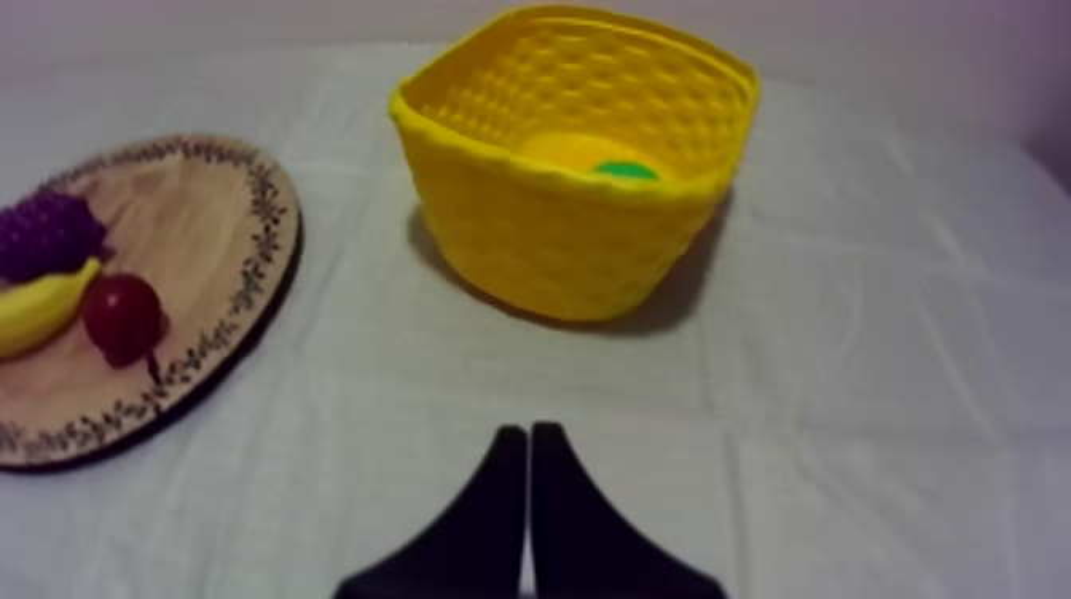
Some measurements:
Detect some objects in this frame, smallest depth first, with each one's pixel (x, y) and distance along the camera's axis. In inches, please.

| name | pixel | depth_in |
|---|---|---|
| red toy fruit | [123, 316] | 10.5 |
| yellow toy banana | [34, 313] | 10.7 |
| purple toy grapes | [50, 231] | 11.8 |
| round wooden board | [212, 223] | 14.3 |
| green object | [630, 169] | 16.7 |
| yellow basket | [561, 160] | 17.4 |

